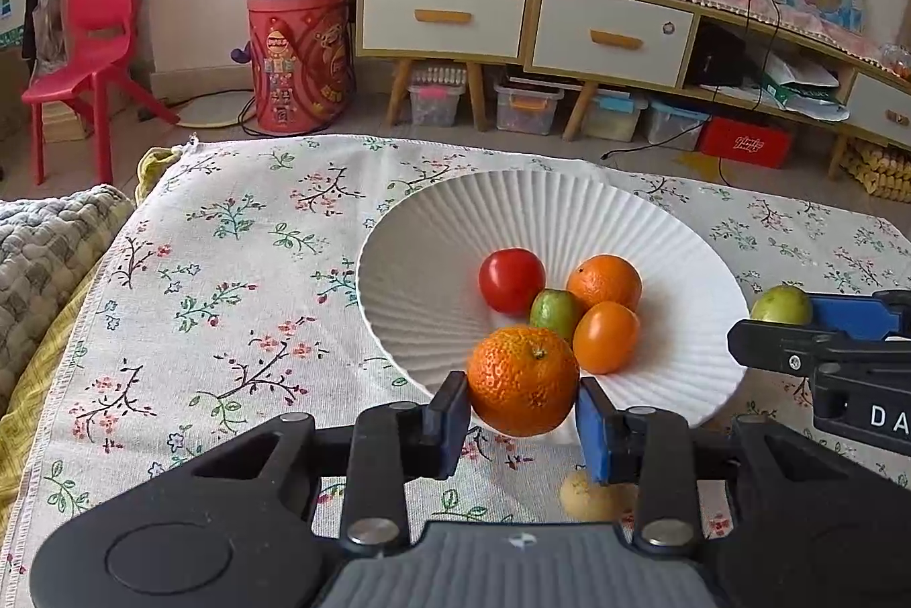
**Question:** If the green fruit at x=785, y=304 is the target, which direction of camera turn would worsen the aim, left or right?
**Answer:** left

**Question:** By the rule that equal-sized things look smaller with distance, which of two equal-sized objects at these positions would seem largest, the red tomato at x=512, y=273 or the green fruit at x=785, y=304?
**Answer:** the green fruit

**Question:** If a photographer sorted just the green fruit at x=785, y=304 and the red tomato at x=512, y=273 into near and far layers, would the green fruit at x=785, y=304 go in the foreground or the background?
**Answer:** the foreground

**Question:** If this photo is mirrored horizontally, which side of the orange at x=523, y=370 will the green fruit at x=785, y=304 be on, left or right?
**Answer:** left

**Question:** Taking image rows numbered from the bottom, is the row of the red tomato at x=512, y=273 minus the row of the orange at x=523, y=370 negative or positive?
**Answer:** positive

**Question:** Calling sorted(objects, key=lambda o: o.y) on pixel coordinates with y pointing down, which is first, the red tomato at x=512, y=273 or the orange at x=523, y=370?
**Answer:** the red tomato

